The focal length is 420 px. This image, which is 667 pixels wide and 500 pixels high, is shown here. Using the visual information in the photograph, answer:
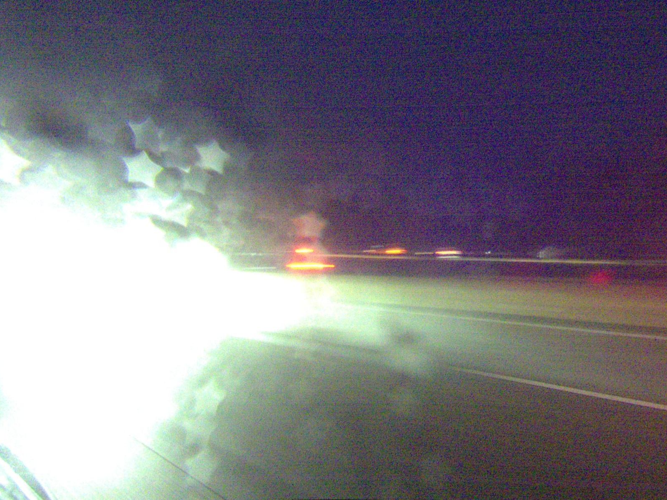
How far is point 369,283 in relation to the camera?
42.3ft

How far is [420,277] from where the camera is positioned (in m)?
11.8

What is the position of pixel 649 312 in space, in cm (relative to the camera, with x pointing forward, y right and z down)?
(810, 619, 120)

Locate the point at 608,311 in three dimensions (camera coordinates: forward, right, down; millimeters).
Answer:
(8532, 5665, 1246)

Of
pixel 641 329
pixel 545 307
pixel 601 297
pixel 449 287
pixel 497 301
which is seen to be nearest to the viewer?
pixel 641 329

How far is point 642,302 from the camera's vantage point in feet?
27.0

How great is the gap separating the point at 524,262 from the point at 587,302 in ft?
4.99

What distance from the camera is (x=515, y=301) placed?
32.4 ft

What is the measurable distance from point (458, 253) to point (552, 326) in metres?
40.9

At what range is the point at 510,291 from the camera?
1000cm

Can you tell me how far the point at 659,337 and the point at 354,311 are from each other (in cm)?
780

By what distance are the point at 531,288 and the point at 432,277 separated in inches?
181

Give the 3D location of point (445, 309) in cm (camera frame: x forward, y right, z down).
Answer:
(1089, 293, 151)

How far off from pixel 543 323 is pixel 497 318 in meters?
1.49

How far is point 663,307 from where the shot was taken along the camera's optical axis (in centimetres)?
798

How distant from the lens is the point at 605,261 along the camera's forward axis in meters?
34.5

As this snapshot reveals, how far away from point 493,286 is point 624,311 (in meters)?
2.72

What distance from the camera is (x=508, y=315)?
973cm

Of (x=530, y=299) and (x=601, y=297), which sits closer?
(x=601, y=297)

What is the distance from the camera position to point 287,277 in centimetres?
1555

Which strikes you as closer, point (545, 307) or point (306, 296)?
point (545, 307)

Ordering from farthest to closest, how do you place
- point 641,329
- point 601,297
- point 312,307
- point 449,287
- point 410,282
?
point 312,307 → point 410,282 → point 449,287 → point 601,297 → point 641,329

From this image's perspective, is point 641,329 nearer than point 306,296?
Yes
